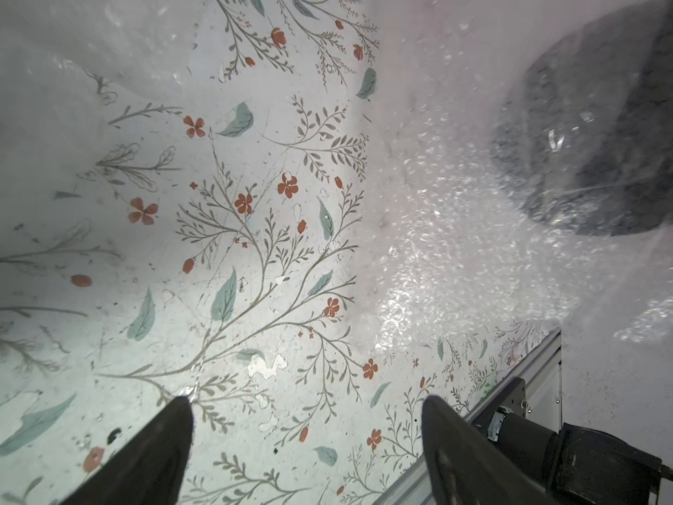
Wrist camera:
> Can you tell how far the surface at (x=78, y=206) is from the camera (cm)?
12
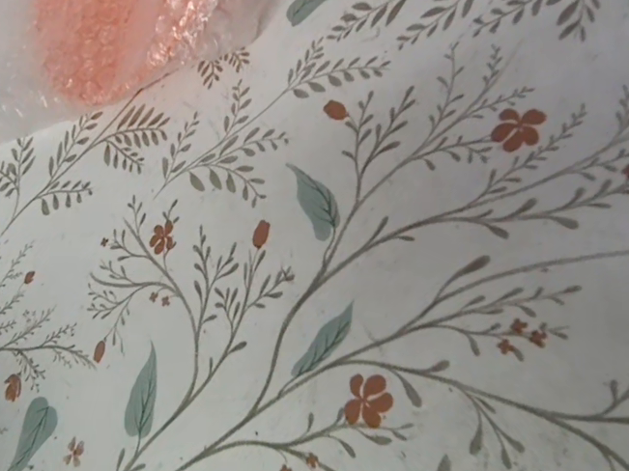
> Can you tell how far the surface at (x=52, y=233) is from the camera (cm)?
30
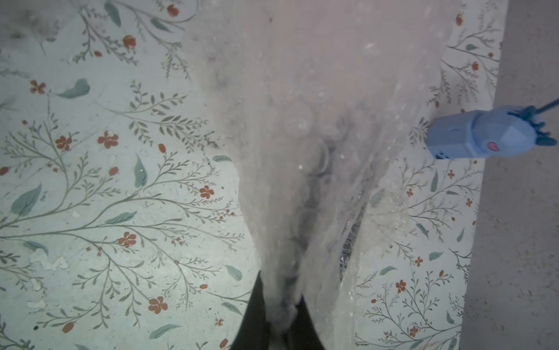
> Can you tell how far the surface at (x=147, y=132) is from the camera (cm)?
21
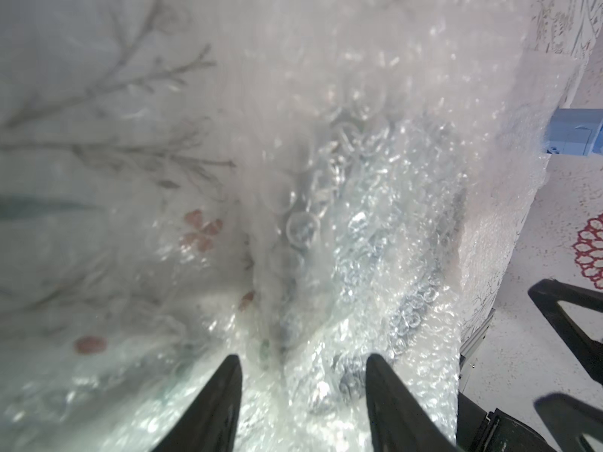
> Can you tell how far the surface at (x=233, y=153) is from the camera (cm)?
8
